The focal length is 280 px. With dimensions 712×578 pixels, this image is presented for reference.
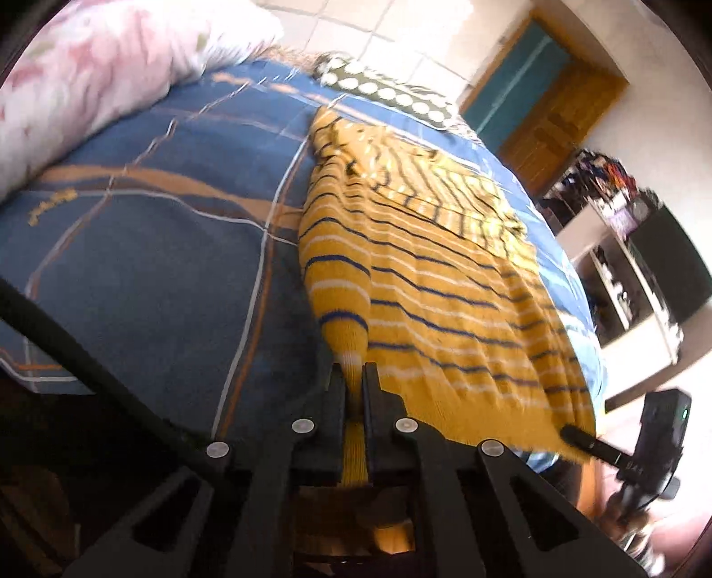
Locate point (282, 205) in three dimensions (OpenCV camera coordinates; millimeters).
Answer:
(-70, -81, 254)

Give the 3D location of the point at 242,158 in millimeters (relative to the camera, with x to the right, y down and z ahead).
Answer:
(-131, -153, 277)

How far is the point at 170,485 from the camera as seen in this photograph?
0.137ft

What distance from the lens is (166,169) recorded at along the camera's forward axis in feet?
0.723

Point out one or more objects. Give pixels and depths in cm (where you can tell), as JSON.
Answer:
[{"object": "white quilt", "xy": [87, 75]}, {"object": "olive pillow", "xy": [384, 90], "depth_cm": 58.6}, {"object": "blue bedsheet", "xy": [146, 268], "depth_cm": 15.6}]

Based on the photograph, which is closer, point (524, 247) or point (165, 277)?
point (165, 277)

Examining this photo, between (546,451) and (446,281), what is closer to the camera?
(546,451)

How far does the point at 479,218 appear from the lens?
1.278ft

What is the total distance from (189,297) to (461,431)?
0.207m

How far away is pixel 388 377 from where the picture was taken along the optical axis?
0.567ft

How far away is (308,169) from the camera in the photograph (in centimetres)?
31.3

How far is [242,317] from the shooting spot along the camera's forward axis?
17.2 centimetres

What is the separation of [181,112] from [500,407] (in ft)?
1.804

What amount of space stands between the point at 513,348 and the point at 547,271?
0.284 metres

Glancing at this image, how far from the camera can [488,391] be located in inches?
8.13

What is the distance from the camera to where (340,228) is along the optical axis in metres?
0.194

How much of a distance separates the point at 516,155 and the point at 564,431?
10.868ft
